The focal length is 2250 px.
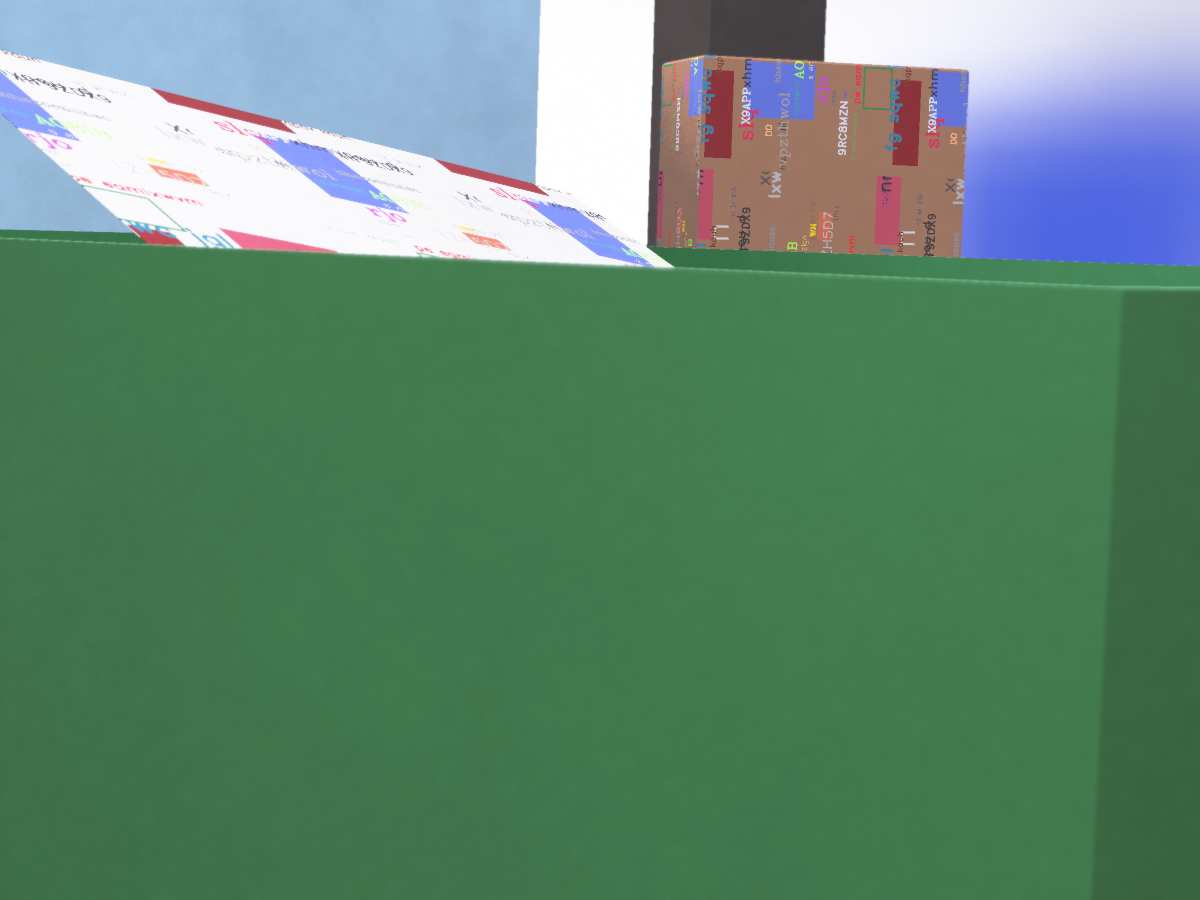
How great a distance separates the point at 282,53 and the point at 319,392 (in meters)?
0.708

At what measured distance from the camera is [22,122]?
1.417 ft

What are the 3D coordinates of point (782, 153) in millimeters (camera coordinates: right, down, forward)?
(61, -99, 752)

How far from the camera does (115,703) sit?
326 millimetres

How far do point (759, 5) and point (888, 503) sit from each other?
230.9 centimetres

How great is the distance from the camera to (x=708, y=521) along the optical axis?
240 mm

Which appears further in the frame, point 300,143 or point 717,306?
point 300,143

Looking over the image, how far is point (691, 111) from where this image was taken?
0.752 meters

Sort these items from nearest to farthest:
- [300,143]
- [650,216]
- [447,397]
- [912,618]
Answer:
[912,618] → [447,397] → [300,143] → [650,216]

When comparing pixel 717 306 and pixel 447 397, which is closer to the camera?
pixel 717 306

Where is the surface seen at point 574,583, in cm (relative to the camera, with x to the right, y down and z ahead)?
(-0.3, 1.5, 25.5)

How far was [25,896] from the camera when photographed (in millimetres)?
347

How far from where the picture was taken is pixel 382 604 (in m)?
0.281

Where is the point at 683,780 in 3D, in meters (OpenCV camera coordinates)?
(0.009, 0.036, 0.244)

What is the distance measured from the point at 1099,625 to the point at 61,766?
7.30 inches

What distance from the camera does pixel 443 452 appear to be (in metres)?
0.271

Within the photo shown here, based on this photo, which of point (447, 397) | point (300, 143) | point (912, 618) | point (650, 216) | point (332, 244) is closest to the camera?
point (912, 618)

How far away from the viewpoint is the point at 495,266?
0.861 feet

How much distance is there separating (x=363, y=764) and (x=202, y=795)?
0.037 meters

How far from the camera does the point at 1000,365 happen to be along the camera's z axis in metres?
0.212

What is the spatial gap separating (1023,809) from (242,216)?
26.9 centimetres

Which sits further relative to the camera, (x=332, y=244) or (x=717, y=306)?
(x=332, y=244)

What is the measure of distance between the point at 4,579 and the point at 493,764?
0.375ft
